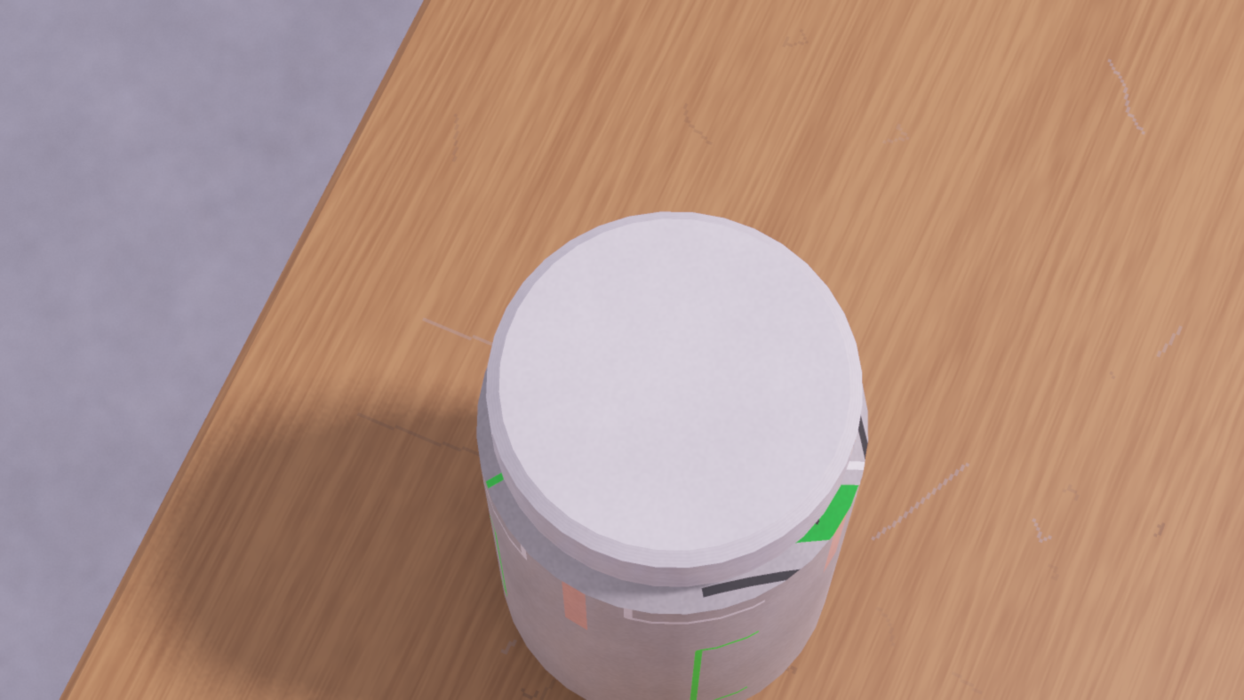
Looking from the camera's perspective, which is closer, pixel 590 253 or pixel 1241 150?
pixel 590 253

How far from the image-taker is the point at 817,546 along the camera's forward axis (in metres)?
0.39

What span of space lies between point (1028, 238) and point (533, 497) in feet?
0.53

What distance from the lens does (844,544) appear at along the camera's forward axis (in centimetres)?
47.5

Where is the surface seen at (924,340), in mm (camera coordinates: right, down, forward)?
(58, -2, 488)

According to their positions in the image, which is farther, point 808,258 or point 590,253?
point 808,258

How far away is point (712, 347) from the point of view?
377 mm

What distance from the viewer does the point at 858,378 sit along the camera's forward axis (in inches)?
14.84

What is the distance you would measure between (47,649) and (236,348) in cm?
18.4

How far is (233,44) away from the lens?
140.8 centimetres

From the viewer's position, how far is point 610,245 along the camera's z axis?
382 millimetres

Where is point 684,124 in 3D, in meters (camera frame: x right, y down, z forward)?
(0.012, -0.044, 0.504)

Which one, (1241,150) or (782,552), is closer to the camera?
(782,552)

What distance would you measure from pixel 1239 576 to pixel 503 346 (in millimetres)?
168

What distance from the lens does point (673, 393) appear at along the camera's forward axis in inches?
14.75

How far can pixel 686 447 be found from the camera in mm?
372

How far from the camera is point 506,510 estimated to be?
0.39 meters

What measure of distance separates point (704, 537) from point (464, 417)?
0.12m

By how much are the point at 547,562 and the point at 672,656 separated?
36 mm

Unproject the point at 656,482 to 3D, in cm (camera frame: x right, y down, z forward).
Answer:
(0.5, 1.9, 37.0)

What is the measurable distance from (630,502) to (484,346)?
124 millimetres
